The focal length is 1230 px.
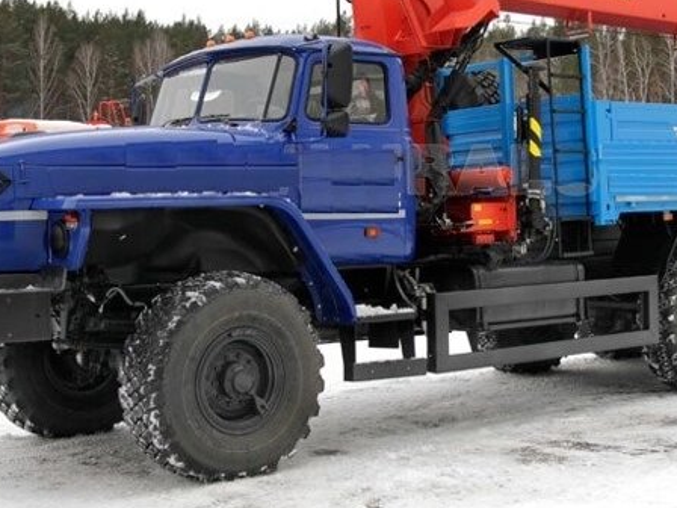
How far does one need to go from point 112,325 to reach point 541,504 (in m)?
2.73

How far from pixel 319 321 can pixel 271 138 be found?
3.92 ft

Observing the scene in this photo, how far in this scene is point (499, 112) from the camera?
908 cm

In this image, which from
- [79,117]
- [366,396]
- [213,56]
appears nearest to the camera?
[213,56]

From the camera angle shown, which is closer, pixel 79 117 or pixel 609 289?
pixel 609 289

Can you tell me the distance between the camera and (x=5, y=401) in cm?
848

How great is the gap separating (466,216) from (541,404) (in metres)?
1.75

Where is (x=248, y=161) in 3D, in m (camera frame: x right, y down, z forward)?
(-0.54, -0.56, 7.45)

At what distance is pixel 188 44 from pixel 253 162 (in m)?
68.5

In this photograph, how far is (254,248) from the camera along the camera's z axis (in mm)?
7698

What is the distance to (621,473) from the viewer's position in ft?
22.7

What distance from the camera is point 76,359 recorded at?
8580mm

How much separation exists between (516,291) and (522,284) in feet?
0.52

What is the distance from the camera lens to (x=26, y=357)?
8440 mm

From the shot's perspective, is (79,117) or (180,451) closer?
(180,451)

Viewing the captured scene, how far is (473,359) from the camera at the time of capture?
829cm

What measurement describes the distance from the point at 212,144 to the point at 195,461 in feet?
5.97

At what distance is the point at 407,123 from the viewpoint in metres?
8.22

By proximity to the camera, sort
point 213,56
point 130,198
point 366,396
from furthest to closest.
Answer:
point 366,396, point 213,56, point 130,198

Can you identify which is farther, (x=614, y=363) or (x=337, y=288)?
(x=614, y=363)

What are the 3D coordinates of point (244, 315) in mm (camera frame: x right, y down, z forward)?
(-527, 342, 7065)

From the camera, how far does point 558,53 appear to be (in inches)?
355

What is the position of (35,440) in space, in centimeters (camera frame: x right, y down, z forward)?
(-201, 124, 855)
